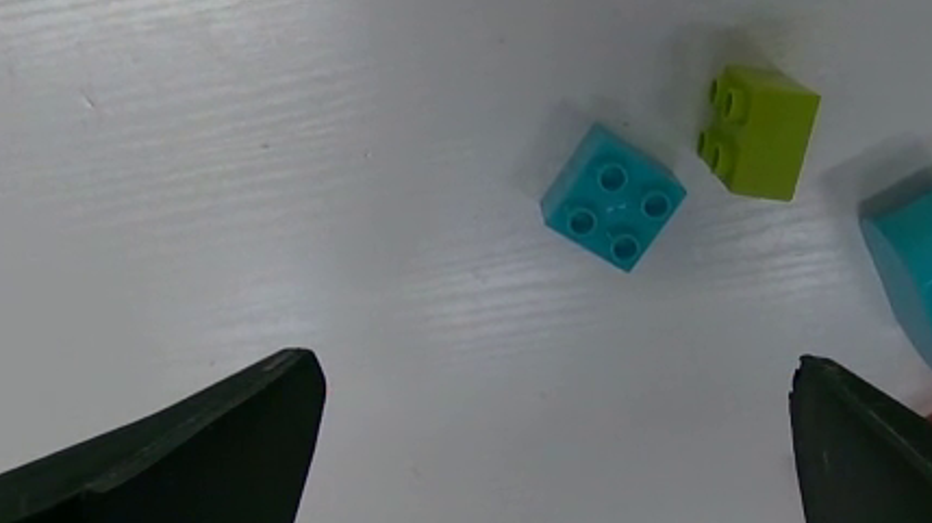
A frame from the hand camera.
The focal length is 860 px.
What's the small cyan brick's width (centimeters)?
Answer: 3.5 centimetres
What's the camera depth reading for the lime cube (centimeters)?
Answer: 23.8 centimetres
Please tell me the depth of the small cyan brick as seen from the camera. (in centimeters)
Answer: 25.0 centimetres
